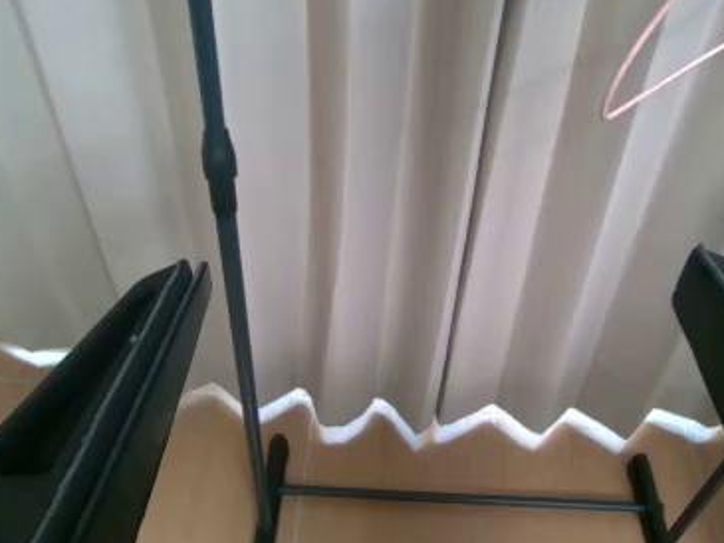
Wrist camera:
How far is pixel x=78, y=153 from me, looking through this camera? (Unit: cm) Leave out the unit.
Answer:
106.9
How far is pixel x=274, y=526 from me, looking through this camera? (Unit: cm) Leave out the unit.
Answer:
123.8
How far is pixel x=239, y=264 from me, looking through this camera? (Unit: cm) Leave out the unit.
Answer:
76.7
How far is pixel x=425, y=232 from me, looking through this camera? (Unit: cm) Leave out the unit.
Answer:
106.2
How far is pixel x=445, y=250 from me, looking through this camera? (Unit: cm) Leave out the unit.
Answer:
104.8
